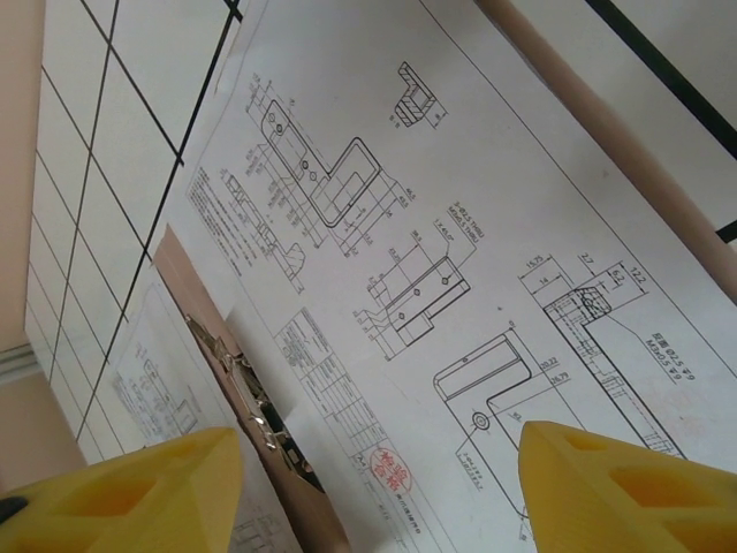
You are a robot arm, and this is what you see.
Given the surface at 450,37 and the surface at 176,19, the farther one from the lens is the surface at 176,19.
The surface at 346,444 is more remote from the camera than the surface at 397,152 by 68 millimeters.
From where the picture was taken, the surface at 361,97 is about 178 millimeters away.
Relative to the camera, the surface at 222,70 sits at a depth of 229 millimeters.
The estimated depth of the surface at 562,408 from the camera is 155 millimeters.
